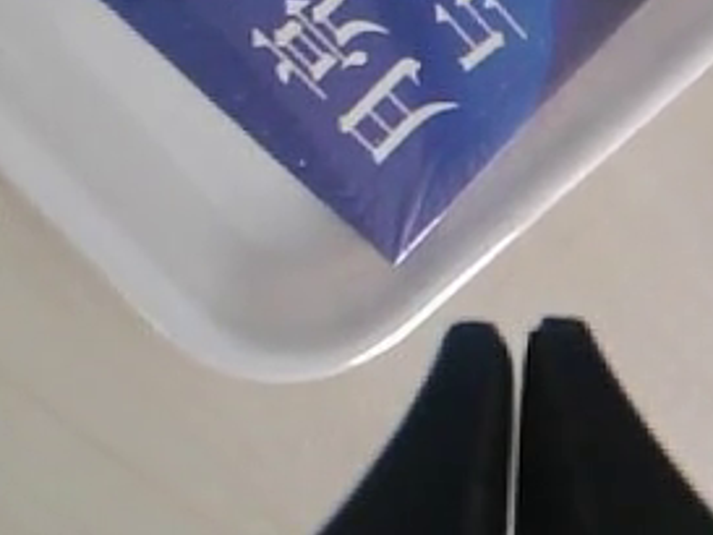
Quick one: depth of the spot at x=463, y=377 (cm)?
The camera is 10.5 centimetres from the spot at x=463, y=377.

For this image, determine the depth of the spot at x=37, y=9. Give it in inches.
8.2 inches or so.

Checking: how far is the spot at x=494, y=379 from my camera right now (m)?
0.105 metres, roughly.

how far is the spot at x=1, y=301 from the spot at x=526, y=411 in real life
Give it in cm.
Estimated: 14.5 centimetres.

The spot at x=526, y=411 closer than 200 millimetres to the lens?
yes

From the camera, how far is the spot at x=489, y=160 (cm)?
23.7 centimetres or so.

